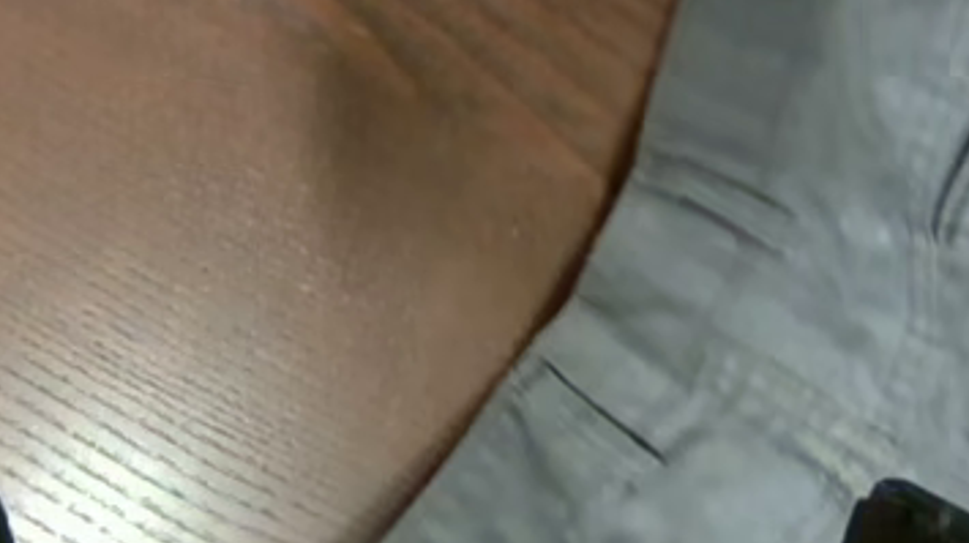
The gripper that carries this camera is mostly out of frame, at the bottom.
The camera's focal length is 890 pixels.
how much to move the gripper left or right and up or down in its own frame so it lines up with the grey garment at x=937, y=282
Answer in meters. right by 0.163 m; down by 0.071 m
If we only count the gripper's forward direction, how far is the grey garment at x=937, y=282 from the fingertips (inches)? approx. 6.9 in
